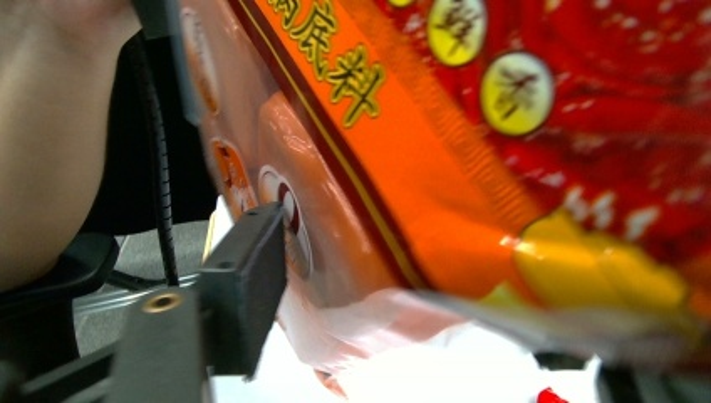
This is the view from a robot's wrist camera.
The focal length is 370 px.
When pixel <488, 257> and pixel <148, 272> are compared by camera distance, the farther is pixel <148, 272>.
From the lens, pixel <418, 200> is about 2.7 inches away.
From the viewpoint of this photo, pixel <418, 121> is 2.6 inches away.
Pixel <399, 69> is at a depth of 2.6 inches.
